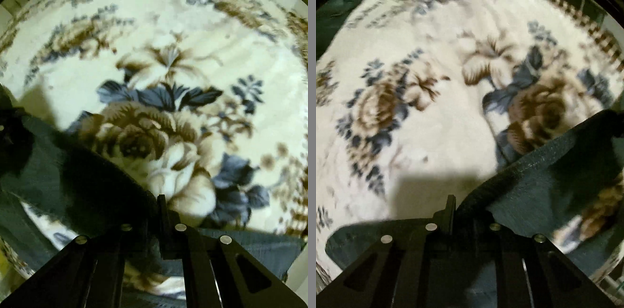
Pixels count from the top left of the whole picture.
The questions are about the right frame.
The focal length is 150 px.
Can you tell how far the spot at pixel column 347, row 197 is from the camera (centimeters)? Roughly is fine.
21 cm, roughly.
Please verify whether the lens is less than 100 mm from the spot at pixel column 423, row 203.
Nope
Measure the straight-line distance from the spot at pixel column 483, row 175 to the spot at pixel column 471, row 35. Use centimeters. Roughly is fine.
I get 26 cm.
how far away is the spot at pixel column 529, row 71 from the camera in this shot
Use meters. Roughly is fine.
About 0.20 m from the camera.
